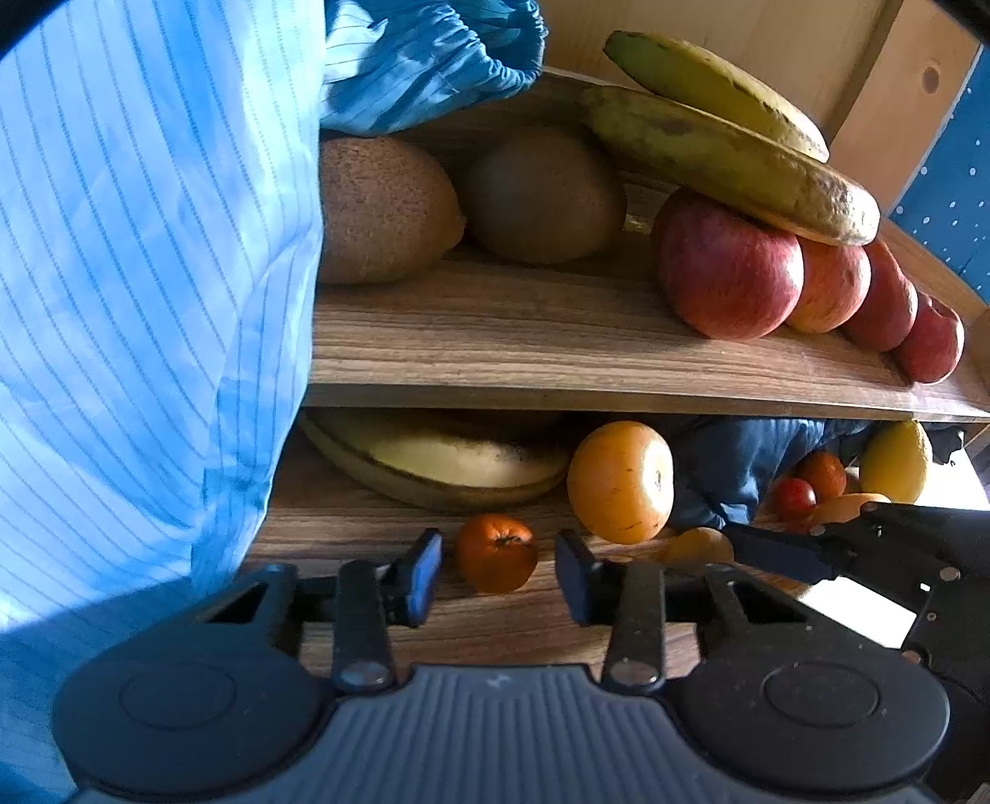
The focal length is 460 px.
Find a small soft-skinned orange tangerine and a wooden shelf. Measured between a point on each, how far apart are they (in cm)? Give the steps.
Small soft-skinned orange tangerine: at (497, 551), depth ≈ 14.9 cm
Wooden shelf: at (557, 346), depth ≈ 14.5 cm
Gap across the image ≈ 7.0 cm
Depth gap = 14.9 - 14.5 = 0.4 cm
Total distance = √(gap across the image² + depth gap²) = √(7.0² + 0.4²) = 7.0 cm
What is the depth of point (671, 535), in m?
0.192
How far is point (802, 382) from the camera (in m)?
0.173
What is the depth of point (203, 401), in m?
0.073
